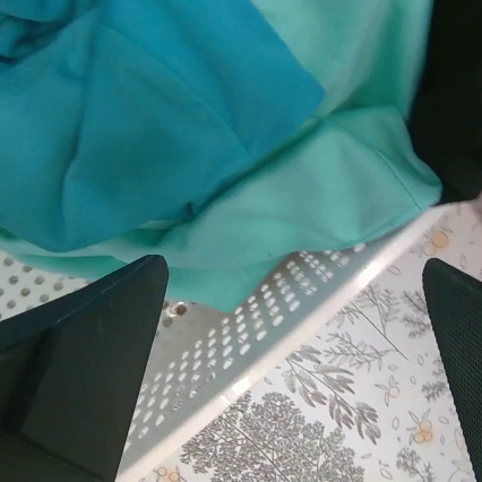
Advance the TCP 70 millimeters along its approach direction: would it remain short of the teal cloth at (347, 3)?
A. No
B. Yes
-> B.
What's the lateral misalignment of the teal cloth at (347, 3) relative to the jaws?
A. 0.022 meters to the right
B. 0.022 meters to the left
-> A.
